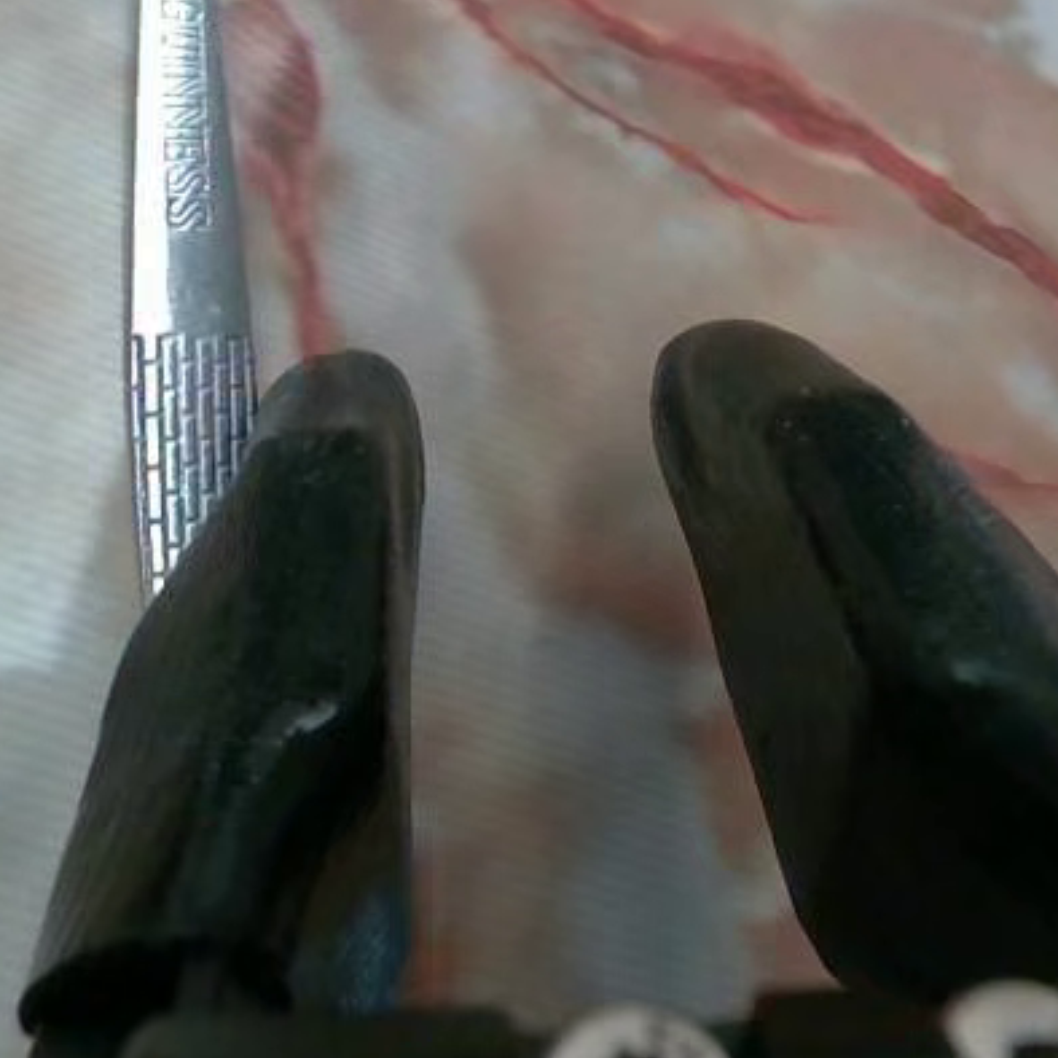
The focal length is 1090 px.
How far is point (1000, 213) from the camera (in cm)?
14.7
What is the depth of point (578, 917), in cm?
9.6
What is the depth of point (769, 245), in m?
0.13
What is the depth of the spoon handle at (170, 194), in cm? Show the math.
True span ≈ 1.0 cm
Endpoints: (132, 194), (234, 194)
Span in pixels = 234 - 132 = 102 px
Depth = focal length * true span / span in pixels = 1090 * 1.0 / 102 = 10.7 cm
